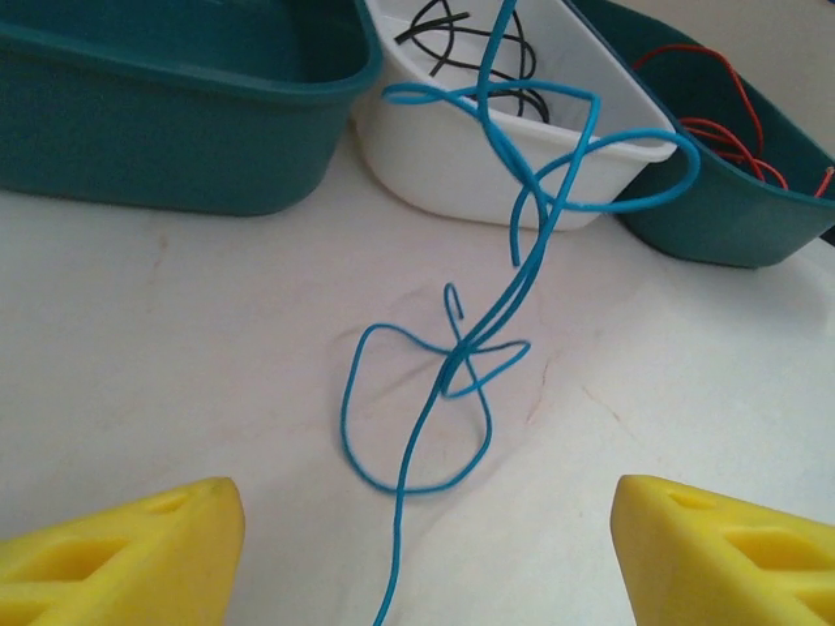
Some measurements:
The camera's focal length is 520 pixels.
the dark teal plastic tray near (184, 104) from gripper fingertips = 5.2 inches
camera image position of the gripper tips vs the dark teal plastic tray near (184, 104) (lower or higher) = lower
